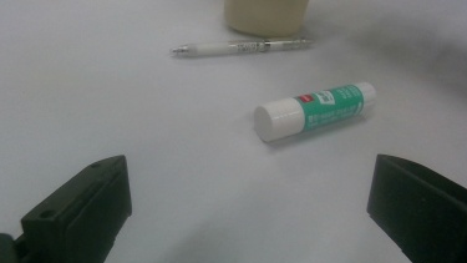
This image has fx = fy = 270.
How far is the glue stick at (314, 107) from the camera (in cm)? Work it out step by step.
Actual size ≈ 2.4 cm
Endpoints: (311, 94), (319, 126)
Size in pixels = √((319 - 311)² + (126 - 94)²) = 33 px
Distance from the camera = focal length · actual size / size in pixels = 270 · 2.4 / 33 = 19.6 cm
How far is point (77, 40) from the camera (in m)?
0.249
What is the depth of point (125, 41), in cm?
25.6
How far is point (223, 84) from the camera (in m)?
0.231
